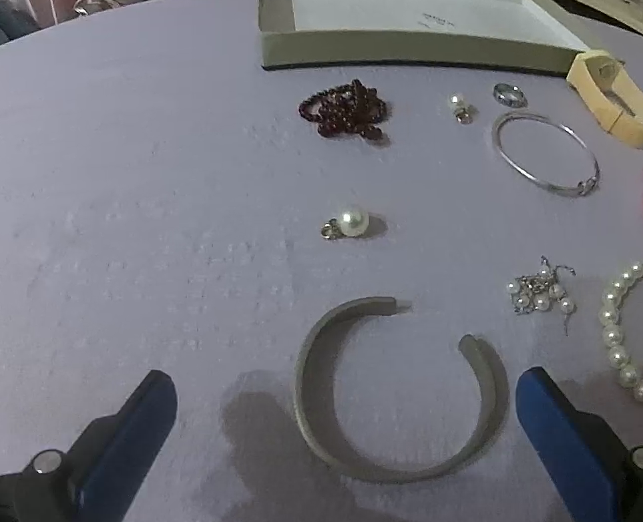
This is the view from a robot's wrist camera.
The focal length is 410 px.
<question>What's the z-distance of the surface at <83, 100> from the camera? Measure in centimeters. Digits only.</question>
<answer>24.1</answer>
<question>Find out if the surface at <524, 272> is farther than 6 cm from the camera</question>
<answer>Yep</answer>
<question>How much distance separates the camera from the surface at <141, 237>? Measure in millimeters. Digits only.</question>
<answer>169</answer>
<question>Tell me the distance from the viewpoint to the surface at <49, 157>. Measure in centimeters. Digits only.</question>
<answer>20.6</answer>
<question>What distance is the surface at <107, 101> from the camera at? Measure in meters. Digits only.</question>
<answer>0.236</answer>
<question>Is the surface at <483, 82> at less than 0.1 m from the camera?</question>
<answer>Nope</answer>
